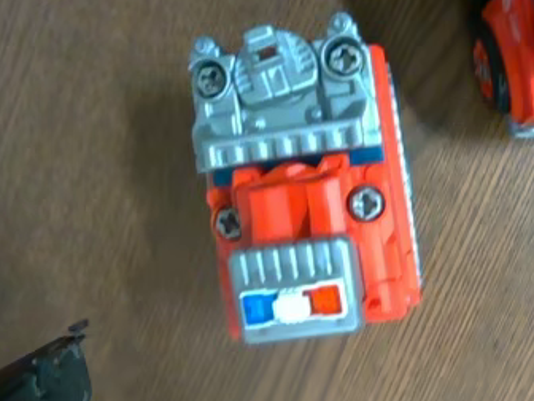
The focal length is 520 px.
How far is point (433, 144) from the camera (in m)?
0.206
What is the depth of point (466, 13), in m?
0.202
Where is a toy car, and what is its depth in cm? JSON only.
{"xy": [296, 131], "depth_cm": 14.6}
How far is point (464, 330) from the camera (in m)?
0.208
